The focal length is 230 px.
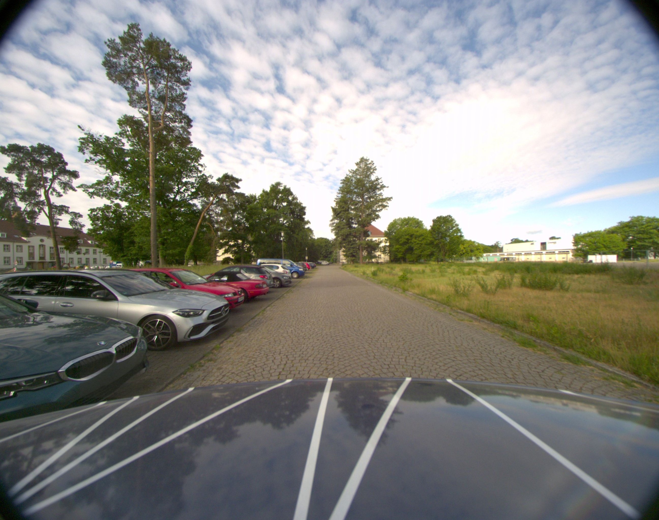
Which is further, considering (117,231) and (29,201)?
(117,231)

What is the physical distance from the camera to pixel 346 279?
1944 cm

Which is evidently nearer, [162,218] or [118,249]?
[162,218]

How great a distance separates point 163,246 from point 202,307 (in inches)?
1807

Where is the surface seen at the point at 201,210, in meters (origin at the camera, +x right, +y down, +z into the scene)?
(-25.08, -10.19, 45.04)

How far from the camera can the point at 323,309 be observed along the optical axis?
802cm

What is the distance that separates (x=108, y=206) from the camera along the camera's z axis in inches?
2319

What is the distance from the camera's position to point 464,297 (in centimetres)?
855

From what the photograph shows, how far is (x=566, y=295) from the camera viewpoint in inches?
351

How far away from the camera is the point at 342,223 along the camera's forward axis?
209 feet

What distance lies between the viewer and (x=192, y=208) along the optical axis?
43292 millimetres

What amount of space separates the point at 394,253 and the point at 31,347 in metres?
71.9

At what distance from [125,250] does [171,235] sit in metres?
27.7

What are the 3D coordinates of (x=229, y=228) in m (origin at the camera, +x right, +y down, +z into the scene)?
(-20.71, -7.00, 47.47)

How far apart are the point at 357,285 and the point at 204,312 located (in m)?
11.2

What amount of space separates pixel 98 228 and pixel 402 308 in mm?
77896

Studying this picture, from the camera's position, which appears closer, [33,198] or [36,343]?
[36,343]

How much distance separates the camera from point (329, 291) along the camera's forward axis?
12869 millimetres

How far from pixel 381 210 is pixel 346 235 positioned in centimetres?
1149

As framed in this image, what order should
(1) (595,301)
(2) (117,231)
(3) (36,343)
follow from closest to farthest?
1. (3) (36,343)
2. (1) (595,301)
3. (2) (117,231)

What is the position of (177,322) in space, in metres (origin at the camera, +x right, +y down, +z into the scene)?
(-2.79, 1.09, 4.20)

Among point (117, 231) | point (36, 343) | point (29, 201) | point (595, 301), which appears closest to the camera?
point (36, 343)

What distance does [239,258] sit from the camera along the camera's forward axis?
221ft
